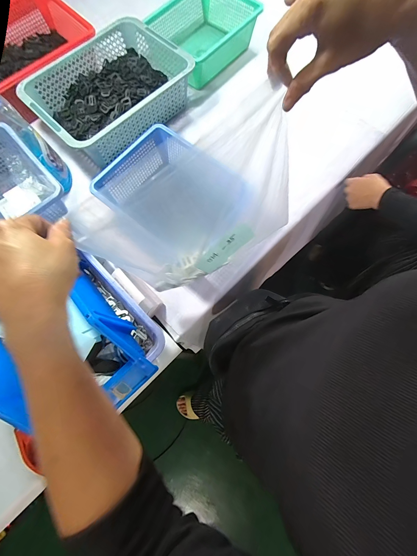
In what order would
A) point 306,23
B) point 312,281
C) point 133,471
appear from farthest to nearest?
point 312,281 > point 306,23 > point 133,471

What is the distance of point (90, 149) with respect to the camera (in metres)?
0.638

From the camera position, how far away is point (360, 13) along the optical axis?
20.2 cm

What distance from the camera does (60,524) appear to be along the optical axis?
16.4cm

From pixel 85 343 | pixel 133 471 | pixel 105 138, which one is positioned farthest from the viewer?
pixel 105 138

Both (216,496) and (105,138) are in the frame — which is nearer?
(105,138)

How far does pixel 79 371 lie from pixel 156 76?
0.853 m

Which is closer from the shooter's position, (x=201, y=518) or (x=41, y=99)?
(x=41, y=99)

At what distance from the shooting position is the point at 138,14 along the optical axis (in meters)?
1.033

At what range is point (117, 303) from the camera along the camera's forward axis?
23.30 inches

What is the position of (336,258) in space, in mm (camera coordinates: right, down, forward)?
(683, -103, 1365)

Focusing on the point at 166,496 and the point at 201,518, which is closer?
the point at 166,496

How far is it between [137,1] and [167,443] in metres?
1.876

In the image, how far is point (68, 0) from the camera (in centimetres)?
96.4

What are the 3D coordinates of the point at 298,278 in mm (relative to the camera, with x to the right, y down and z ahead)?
(486, 1, 1376)

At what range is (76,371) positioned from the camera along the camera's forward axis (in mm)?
181

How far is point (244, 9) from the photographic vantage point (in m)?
0.787

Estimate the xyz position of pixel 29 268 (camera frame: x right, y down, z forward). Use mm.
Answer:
(-122, -7, 175)

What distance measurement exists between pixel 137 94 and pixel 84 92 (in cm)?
15.6

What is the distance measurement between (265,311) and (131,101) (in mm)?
660

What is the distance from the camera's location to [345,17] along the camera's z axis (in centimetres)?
20.5

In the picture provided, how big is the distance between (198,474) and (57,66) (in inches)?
61.66

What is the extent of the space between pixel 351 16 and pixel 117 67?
77.6 cm
